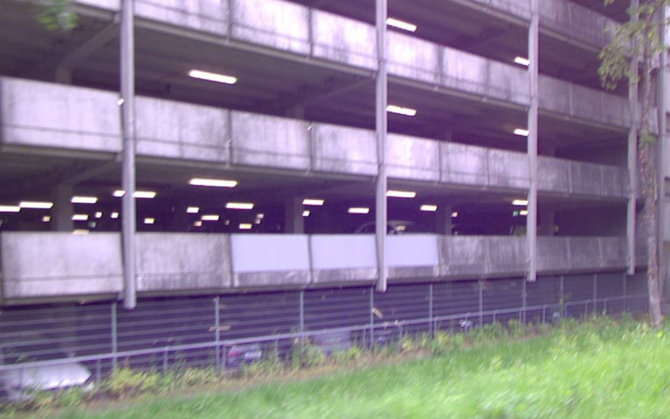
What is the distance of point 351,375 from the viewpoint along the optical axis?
50.8 feet

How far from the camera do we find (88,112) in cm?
1433

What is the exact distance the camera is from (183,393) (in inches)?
584

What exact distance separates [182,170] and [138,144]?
286cm

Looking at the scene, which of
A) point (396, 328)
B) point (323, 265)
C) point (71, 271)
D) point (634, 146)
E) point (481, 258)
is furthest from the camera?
point (634, 146)

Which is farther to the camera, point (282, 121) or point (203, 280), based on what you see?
point (282, 121)

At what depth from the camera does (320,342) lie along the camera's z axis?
18.8 meters

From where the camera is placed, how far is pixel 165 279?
49.9 ft

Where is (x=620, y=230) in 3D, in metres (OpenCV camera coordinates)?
(13.55, 0.97, 32.34)

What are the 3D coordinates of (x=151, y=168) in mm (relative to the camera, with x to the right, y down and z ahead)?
(-4554, -957, 17351)

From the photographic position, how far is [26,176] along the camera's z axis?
1925 centimetres

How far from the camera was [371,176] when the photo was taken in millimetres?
19576

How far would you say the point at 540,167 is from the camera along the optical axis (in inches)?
974

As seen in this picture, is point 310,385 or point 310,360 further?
point 310,360

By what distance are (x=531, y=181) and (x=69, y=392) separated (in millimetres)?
16819

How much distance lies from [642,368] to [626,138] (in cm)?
2659

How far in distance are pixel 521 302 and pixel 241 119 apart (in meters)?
12.6

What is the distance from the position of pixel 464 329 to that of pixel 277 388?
993cm

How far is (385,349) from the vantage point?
63.0ft

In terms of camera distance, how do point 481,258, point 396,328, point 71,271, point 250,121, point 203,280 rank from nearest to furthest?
point 71,271
point 203,280
point 250,121
point 396,328
point 481,258

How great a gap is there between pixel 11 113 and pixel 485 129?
2126 centimetres

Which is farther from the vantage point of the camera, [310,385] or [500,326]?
[500,326]

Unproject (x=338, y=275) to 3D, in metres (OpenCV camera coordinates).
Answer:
(0.11, 1.74, 18.45)
